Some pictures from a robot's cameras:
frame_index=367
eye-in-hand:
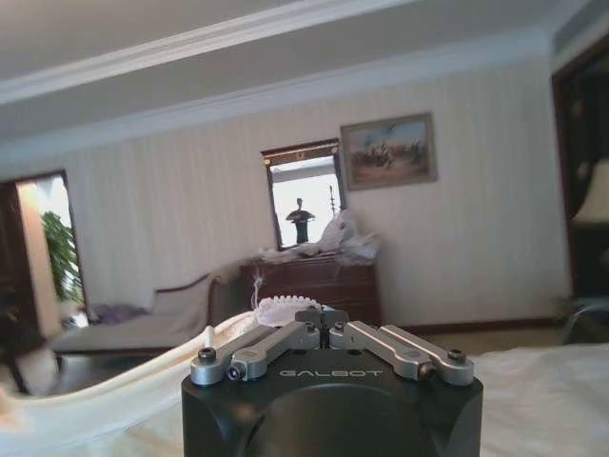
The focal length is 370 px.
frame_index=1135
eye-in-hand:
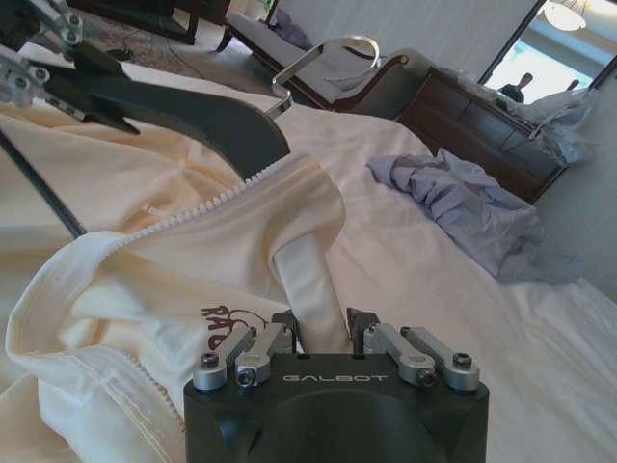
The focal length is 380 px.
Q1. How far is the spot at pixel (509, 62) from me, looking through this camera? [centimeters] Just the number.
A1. 284

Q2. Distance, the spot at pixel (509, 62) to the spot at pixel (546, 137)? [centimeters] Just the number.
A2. 82

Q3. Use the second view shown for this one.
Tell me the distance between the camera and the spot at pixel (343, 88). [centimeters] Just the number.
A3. 296

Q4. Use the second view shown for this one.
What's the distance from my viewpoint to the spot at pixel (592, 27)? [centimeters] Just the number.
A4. 253

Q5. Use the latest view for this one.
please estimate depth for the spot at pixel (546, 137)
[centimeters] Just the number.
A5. 238

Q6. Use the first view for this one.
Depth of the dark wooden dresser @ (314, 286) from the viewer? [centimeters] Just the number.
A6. 312

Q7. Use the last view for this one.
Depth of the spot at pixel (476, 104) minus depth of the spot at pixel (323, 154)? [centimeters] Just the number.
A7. 179

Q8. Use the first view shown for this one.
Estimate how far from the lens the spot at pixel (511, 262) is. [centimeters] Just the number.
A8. 321

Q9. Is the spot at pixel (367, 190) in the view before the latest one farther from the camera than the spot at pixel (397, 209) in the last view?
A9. Yes.

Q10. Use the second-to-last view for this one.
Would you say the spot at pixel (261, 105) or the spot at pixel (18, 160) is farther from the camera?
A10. spot at pixel (18, 160)

